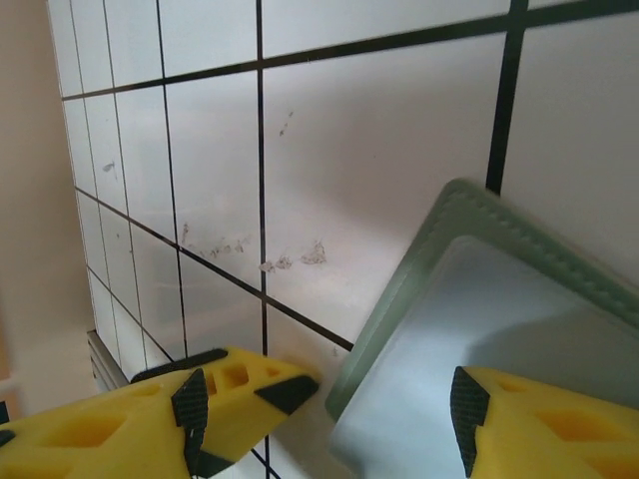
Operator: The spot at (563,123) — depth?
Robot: ~81mm.
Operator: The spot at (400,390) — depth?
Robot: ~126mm.
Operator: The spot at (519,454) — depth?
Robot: ~62mm.
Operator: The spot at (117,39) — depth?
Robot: ~274mm.
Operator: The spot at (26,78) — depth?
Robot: ~464mm.
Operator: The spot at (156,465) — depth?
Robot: ~68mm.
